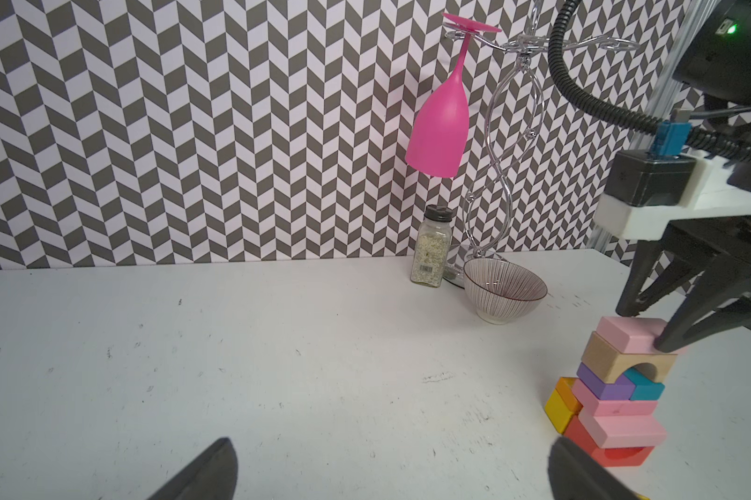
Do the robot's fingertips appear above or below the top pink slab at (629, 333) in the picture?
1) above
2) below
2) below
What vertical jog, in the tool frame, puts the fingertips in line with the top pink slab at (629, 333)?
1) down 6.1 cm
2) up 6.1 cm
1) down 6.1 cm
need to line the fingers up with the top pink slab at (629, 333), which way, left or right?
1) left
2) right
2) right
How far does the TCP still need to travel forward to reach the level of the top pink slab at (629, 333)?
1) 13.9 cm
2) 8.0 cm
1) 13.9 cm
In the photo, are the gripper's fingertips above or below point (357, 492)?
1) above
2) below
1) above
